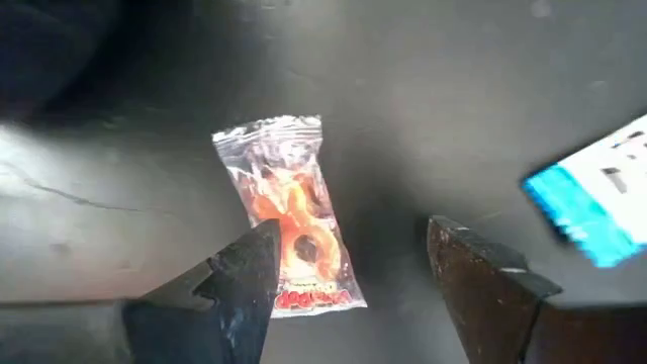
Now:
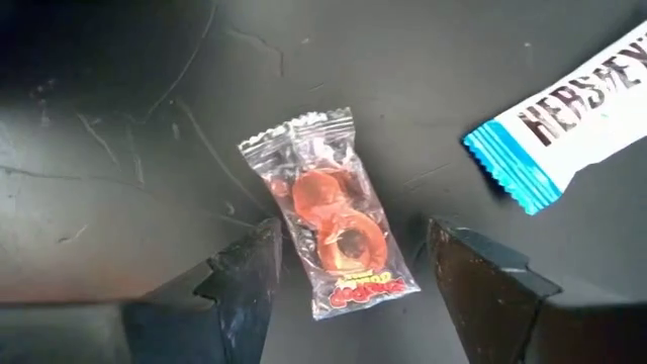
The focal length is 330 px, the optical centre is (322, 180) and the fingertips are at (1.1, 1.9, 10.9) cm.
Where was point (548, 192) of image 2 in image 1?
[619, 243]
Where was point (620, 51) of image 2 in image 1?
out of view
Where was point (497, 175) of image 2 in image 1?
[560, 221]
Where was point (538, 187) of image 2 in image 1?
[607, 236]
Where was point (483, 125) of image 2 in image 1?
[546, 170]
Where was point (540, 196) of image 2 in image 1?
[609, 246]
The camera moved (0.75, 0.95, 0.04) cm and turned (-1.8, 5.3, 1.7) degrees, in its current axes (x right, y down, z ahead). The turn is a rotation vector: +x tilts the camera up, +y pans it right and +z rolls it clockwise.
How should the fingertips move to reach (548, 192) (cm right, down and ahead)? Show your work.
Match in image 1: (619, 243)
Lens distortion: small
Corrected for the turn = (619, 243) rotated by (1.8, -5.3, -1.7) degrees = (568, 220)
Shift in y = 220 - 192 = 28 px
Pixels from centre = 220 - 180 = 40 px
Depth = (focal length * move down - pixels from centre * move ahead) / shift = (330 * 0.95 - 40 * 0.04) / 28 = (313.5 - 1.6) / 28 = 311.9 / 28 = 11.1 cm
Right of the camera = (x - centre x) * depth / focal length = (548 - 322) * 11.1 / 330 = 7.6 cm
Down from the camera = (y - centre y) * depth / focal length = (192 - 180) * 11.1 / 330 = 0.4 cm
From the fingertips = (right, down, depth) - fingertips = (7.6, 0.4, 11.1) - (1.1, 1.9, 10.9) = (6.5, -1.5, 0.2) cm
If I closed now, would that point be between the fingertips? no
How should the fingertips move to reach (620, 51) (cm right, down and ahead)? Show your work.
Match in image 1: out of view, so can't triangulate
Estimated depth ~ 10.5 cm
Right of the camera ~ 9.6 cm
Down from the camera ~ -4.2 cm
From the fingertips = (right, down, depth) - fingertips = (9.6, -4.2, 10.5) - (1.1, 1.9, 10.9) = (8.5, -6.1, -0.4) cm
If I closed now, would that point be between the fingertips? no
